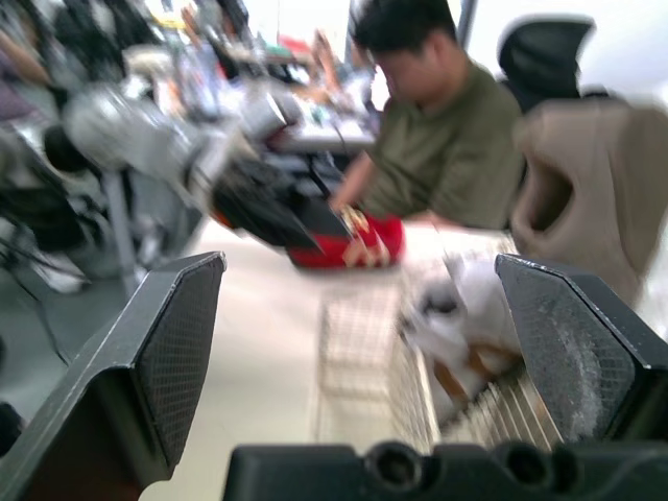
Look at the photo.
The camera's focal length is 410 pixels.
### Straight-line distance, the point at 460,192 to the point at 521,273 in cm?
93.8 cm

### Can you estimate how far the point at 100,153 is from the point at 610,186 in cm?
39.4 cm

### Please verify whether the lens is less than 23 cm from the point at 100,153. Answer yes or no.
no

